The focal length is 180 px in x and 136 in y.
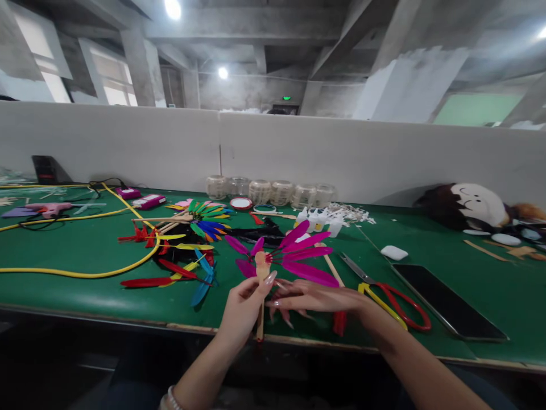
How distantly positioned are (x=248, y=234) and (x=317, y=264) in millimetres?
195

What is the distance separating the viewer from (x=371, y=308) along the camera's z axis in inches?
9.71

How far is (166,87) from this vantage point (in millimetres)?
5536

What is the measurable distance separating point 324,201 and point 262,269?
0.533 meters

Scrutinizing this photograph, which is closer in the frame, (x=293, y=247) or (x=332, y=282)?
(x=332, y=282)

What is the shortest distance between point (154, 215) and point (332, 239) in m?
0.562

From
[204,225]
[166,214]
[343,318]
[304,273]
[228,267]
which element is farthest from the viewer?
[166,214]

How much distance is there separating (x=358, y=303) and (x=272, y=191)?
501mm

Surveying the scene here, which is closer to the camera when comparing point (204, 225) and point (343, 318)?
point (343, 318)

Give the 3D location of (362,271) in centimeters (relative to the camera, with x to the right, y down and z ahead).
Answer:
(19.0, 19.1, 41.8)

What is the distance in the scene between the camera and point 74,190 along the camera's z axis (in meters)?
0.640

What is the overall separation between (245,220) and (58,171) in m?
0.860

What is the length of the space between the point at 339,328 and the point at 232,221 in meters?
0.383

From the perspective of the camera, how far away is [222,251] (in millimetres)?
417

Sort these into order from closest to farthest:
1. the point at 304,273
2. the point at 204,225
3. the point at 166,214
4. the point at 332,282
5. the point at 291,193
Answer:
the point at 332,282, the point at 304,273, the point at 204,225, the point at 166,214, the point at 291,193

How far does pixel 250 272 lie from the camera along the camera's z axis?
291mm

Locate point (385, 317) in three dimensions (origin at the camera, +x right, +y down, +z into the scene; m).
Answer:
(0.136, 0.183, 0.242)

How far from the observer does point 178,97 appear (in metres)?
5.968

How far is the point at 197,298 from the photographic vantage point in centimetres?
29.1

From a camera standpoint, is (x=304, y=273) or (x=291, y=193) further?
(x=291, y=193)

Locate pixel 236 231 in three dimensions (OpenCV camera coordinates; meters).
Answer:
(-0.105, 0.100, 0.494)

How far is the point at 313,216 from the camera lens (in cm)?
52.8

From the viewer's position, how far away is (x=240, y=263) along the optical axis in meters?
0.298
